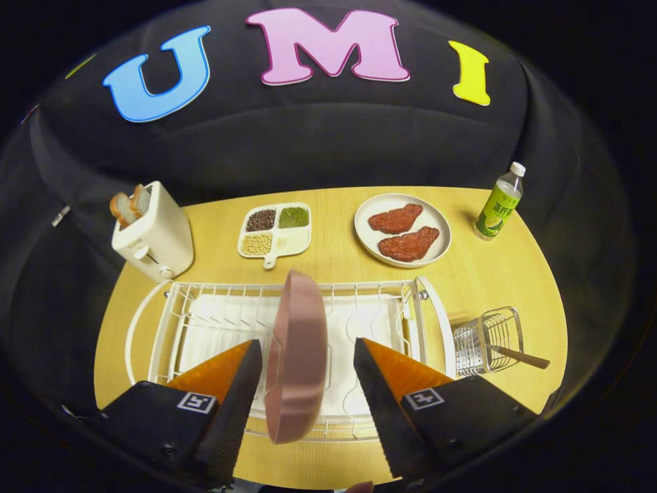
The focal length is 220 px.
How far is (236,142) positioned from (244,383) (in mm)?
568

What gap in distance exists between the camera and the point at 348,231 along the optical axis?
45.8cm

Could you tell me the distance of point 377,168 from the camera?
1.914 ft

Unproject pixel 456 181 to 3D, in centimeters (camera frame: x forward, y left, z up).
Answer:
(63.1, -42.7, 25.0)

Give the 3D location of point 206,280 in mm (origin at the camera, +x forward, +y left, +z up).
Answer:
(398, 244, -77)

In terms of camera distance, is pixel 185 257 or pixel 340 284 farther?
pixel 185 257

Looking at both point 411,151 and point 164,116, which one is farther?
point 411,151

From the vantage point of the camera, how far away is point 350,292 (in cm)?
36.2

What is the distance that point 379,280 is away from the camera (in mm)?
377

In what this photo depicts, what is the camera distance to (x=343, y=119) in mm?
457

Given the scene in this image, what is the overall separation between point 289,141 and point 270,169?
4.15 inches

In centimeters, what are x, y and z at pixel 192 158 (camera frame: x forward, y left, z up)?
(47.8, 35.6, 27.8)

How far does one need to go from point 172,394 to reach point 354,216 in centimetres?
47.2

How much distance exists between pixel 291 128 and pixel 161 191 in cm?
34.6

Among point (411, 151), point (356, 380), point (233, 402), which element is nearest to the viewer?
point (233, 402)

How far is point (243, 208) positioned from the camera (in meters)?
0.538

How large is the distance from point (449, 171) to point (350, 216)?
41.0 cm

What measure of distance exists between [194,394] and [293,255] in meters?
0.371

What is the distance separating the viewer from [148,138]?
1.248 feet

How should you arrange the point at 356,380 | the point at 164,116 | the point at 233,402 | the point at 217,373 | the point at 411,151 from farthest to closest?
1. the point at 411,151
2. the point at 164,116
3. the point at 356,380
4. the point at 217,373
5. the point at 233,402

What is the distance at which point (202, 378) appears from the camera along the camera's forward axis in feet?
0.256

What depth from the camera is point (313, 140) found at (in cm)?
49.8

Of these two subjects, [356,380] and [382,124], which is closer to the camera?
[356,380]
